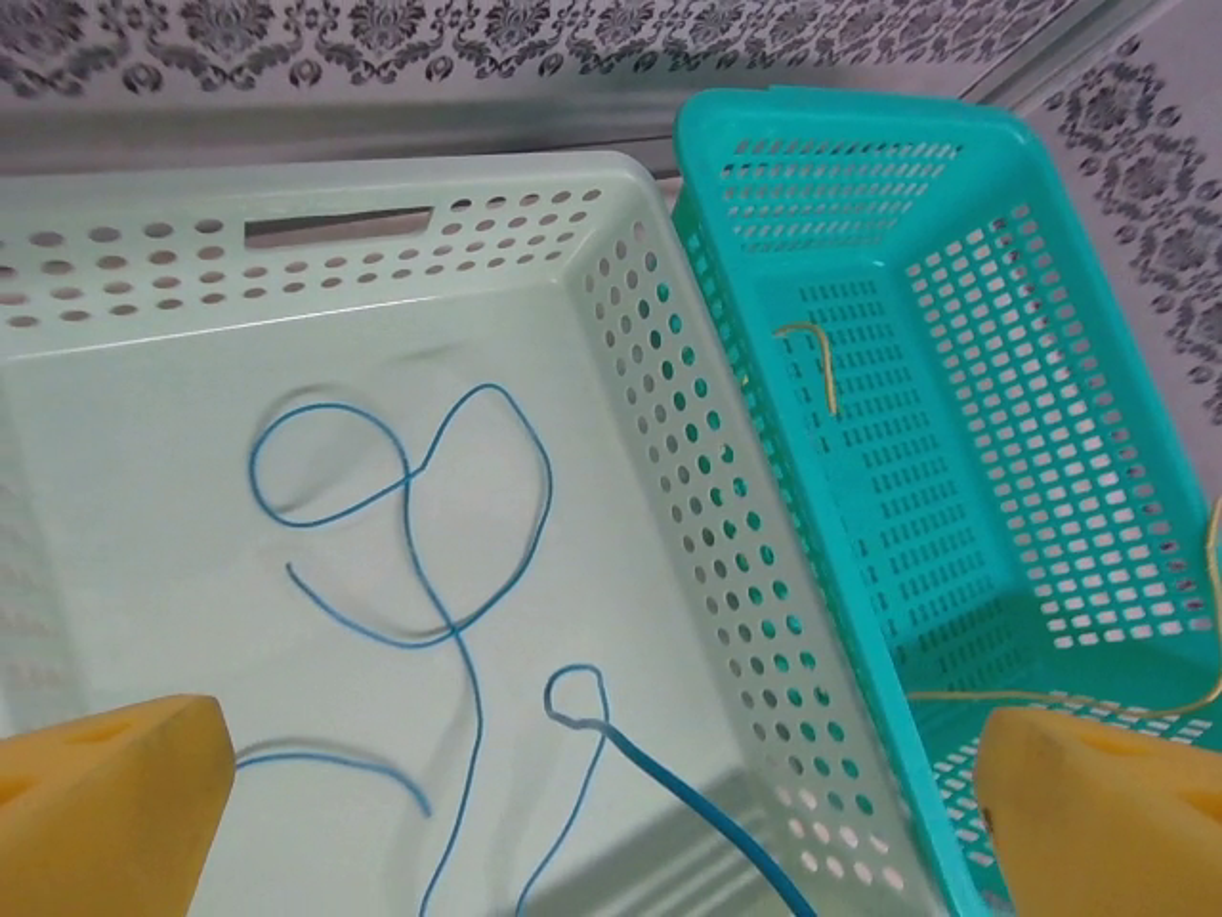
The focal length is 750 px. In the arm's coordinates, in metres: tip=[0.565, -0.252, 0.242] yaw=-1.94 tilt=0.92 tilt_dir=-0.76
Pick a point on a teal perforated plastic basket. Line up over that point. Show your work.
Teal perforated plastic basket: pixel (999, 507)
Spot straight below the gripper: (337, 745)
Offset right in the image ≈ 0.366 m
Offset up in the image ≈ 0.141 m
Image right, in the arm's axes = (cos(yaw), sin(yaw)) = (cos(-1.94), sin(-1.94)) = (-0.361, -0.933)
Image up, in the arm's axes = (-sin(yaw), cos(yaw)) = (0.933, -0.361)
Move = offset right * image right + offset up * image up = 0.366 * (-0.361, -0.933) + 0.141 * (0.933, -0.361) = (-0.001, -0.392) m
Target = tip + move = (0.565, -0.252) + (-0.001, -0.392) = (0.564, -0.644) m
Distance to move = sqrt((-0.001)^2 + (-0.392)^2) = 0.392 m
Lined up before moving (within 0.02 m)? 0.392 >= 0.02, so no
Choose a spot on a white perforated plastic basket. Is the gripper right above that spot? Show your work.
White perforated plastic basket: pixel (180, 306)
Spot straight below the gripper: (337, 745)
Offset right in the image ≈ -0.080 m
Offset up in the image ≈ 0.150 m
Image right, in the arm's axes = (cos(yaw), sin(yaw)) = (cos(-1.94), sin(-1.94)) = (-0.361, -0.933)
Image up, in the arm's axes = (-sin(yaw), cos(yaw)) = (0.933, -0.361)
Move = offset right * image right + offset up * image up = -0.080 * (-0.361, -0.933) + 0.150 * (0.933, -0.361) = (0.169, 0.020) m
Target = tip + move = (0.565, -0.252) + (0.169, 0.020) = (0.734, -0.232) m
Distance to move = sqrt(0.169^2 + 0.020^2) = 0.170 m
Lined up (within 0.02 m)? 0.170 >= 0.02, so no
